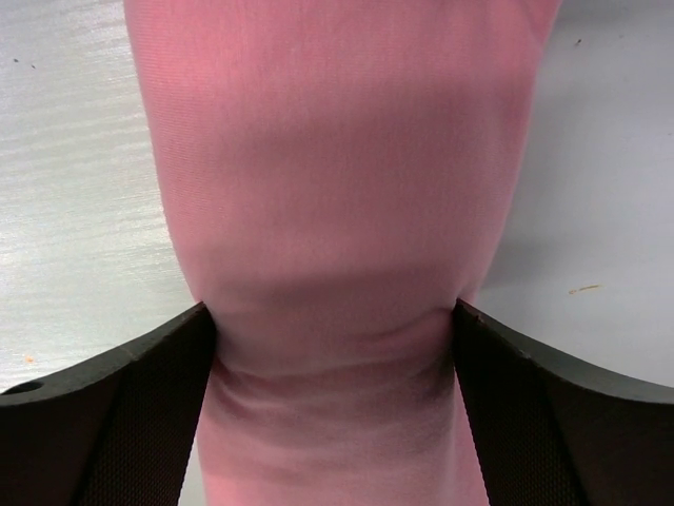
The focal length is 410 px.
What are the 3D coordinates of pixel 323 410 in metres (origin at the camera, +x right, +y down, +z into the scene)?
(-0.003, 0.048, 0.127)

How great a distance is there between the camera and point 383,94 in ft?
0.312

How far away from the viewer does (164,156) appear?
0.348 ft

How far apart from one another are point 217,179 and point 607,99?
0.121m

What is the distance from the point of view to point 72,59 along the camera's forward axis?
0.122m

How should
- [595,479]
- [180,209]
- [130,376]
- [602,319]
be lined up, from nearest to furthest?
1. [595,479]
2. [130,376]
3. [180,209]
4. [602,319]

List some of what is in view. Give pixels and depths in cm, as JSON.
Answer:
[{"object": "pink roll", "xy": [337, 158], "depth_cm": 10.0}]

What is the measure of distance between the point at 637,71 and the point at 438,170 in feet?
0.253

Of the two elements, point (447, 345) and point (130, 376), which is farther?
point (447, 345)

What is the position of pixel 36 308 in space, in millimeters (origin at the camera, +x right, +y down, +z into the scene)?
(-112, 20, 153)

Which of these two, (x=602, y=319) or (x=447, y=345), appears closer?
(x=447, y=345)

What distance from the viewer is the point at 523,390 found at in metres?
0.091

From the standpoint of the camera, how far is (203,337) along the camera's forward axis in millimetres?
131

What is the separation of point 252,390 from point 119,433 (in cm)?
4.8

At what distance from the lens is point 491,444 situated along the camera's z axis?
11.0 cm

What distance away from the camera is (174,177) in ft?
0.351

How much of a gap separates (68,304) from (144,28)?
106mm

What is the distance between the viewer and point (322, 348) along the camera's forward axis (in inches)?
4.60
